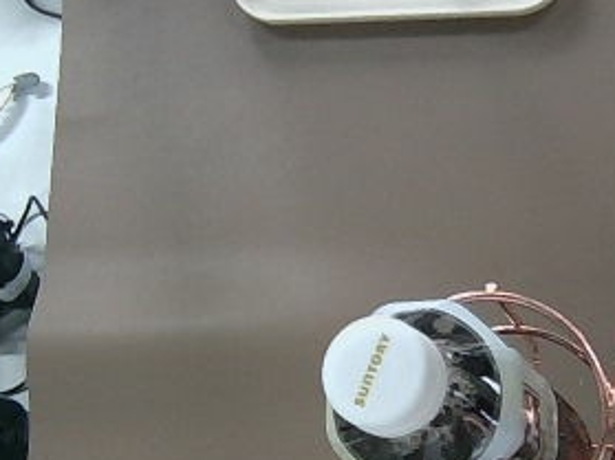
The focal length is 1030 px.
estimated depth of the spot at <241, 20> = 68.6 cm
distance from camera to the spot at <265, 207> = 64.7 cm
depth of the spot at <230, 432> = 61.6 cm
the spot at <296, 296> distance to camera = 62.5 cm
